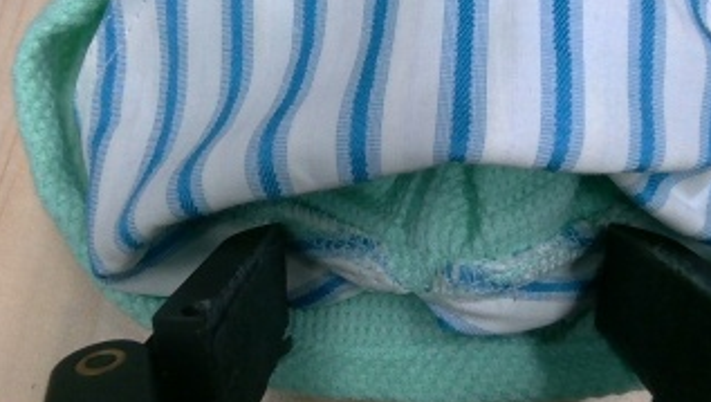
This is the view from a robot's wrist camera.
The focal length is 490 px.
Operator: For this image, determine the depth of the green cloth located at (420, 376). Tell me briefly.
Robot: Roughly 8.9 cm.
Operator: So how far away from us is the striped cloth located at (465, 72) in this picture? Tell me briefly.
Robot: About 6.7 cm from the camera.
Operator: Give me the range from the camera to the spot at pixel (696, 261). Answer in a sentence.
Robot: The camera is 7.0 cm from the spot at pixel (696, 261).
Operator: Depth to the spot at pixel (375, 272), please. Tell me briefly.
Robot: 8.6 cm, roughly.
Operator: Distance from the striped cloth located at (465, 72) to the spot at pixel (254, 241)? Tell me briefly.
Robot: Roughly 4.4 cm.
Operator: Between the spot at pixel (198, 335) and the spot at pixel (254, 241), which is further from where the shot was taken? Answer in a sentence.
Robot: My answer is the spot at pixel (254, 241).
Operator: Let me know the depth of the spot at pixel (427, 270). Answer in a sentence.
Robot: I'd say 8.5 cm.
